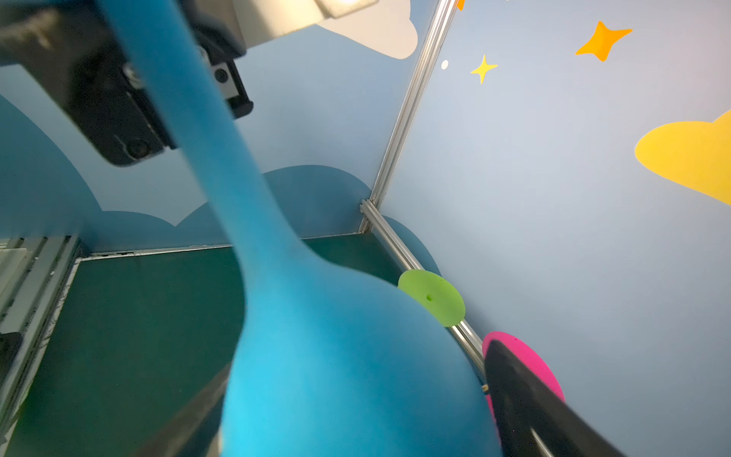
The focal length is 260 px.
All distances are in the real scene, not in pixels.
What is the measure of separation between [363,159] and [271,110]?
0.292 metres

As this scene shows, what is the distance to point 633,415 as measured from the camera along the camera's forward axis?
38.6 centimetres

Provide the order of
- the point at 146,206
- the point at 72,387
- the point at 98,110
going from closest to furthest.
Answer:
the point at 98,110, the point at 72,387, the point at 146,206

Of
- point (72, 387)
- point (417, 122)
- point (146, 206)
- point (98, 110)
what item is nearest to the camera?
point (98, 110)

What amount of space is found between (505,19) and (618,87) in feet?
0.841

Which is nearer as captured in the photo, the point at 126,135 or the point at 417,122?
the point at 126,135

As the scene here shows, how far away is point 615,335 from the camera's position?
0.401m

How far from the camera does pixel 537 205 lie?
48.5 cm

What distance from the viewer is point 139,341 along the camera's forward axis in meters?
0.435

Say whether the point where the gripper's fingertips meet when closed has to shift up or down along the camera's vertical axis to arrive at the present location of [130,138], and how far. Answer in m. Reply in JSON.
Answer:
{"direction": "up", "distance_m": 0.076}

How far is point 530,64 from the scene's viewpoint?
19.45 inches

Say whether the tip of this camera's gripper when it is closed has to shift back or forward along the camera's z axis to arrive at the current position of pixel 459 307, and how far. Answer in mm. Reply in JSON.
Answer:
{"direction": "forward", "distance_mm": 180}

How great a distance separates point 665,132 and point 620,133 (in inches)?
1.85

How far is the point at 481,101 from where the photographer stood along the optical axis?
0.577m

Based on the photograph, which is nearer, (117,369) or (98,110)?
(98,110)

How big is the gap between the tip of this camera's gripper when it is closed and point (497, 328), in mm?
568

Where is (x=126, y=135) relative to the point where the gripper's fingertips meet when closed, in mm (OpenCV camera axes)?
(-91, -76, 4)

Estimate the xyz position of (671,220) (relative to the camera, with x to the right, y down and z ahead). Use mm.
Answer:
(417, 17, 353)

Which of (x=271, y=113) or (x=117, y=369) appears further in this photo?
(x=271, y=113)

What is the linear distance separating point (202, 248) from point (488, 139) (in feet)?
2.346

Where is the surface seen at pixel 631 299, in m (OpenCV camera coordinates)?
(0.395, 0.129, 0.386)

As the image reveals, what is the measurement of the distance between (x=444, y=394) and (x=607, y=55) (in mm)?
562

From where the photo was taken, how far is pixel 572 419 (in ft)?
0.202

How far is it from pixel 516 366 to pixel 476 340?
561 mm

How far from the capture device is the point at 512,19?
520 millimetres

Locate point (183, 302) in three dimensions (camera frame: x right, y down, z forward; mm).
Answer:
(-366, 176, 510)

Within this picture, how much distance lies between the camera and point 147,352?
427 millimetres
